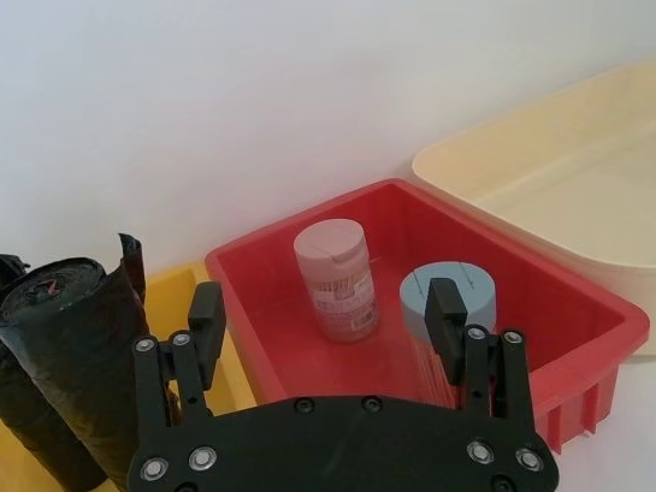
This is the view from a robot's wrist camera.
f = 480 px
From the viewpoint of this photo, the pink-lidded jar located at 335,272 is 0.332 m away.
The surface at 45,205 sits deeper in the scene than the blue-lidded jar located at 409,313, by 0.057 m.
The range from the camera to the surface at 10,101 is 0.292 m.
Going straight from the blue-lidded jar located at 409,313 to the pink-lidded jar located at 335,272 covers 0.081 m.
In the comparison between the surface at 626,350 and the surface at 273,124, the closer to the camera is the surface at 626,350.
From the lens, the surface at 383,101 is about 0.436 m away.
